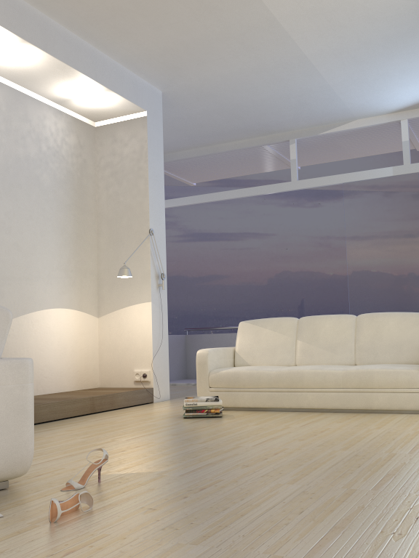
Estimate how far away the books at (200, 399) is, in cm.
550.9
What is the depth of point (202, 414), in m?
5.486
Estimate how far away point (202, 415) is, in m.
5.488
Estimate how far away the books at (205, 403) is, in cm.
550.5
